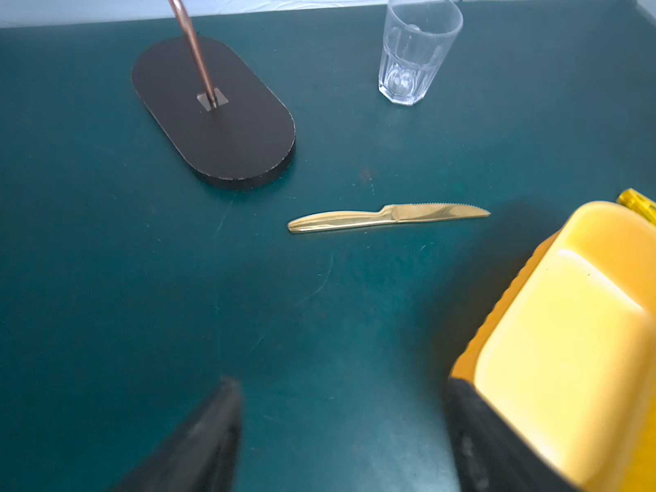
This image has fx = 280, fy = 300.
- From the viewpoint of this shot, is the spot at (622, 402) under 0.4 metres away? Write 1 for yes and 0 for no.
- 1
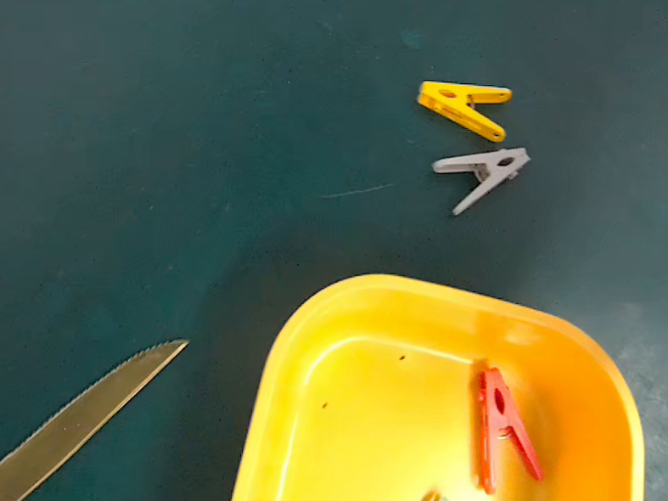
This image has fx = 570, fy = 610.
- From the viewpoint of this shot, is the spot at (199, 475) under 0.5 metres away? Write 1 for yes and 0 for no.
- 1
